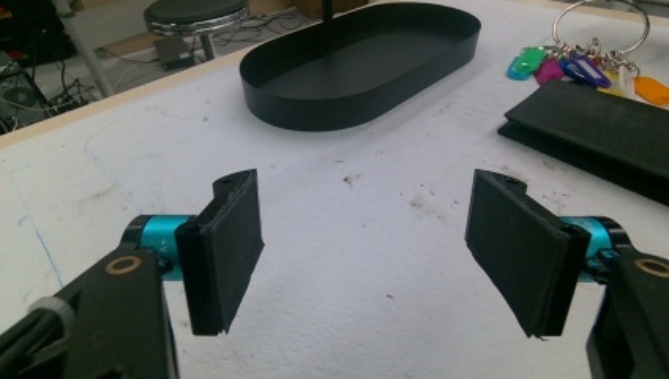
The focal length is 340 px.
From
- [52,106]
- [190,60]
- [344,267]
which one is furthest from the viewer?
[190,60]

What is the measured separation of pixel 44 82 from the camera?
173.4 centimetres

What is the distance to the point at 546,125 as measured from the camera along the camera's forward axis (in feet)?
0.82

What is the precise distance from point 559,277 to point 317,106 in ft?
0.73

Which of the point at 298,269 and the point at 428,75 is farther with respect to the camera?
the point at 428,75

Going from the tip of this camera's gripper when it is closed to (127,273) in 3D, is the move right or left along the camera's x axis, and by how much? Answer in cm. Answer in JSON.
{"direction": "left", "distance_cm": 4.9}

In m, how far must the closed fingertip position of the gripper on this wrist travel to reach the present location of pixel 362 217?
0.10

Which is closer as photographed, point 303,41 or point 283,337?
point 283,337

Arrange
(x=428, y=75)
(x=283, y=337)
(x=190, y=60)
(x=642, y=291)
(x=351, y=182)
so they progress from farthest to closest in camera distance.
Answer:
(x=190, y=60)
(x=428, y=75)
(x=351, y=182)
(x=283, y=337)
(x=642, y=291)

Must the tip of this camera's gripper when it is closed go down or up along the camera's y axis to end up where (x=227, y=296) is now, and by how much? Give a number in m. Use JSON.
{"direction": "down", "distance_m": 0.018}

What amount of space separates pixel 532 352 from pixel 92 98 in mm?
1991

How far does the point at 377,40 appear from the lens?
42.9 cm

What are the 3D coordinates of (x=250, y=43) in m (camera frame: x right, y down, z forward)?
(-0.540, -0.933, 2.178)

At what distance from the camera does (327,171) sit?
0.822 feet

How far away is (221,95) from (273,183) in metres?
0.15

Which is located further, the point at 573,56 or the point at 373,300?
the point at 573,56

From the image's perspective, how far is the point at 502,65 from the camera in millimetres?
369

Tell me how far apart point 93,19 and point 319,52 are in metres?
1.45

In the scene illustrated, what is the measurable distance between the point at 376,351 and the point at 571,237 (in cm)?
11.0

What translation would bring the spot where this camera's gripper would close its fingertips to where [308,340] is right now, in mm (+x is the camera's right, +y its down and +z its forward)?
(-22, 63, 47)

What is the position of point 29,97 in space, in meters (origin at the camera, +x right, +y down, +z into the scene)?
(-1.095, -0.332, 1.219)

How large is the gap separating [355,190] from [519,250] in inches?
6.02

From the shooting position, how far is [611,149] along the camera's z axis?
0.23m

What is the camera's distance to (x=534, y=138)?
258 mm

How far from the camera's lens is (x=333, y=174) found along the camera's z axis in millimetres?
247

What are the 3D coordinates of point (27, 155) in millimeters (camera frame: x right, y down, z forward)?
(-257, -29, 284)

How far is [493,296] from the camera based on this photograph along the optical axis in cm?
17.3
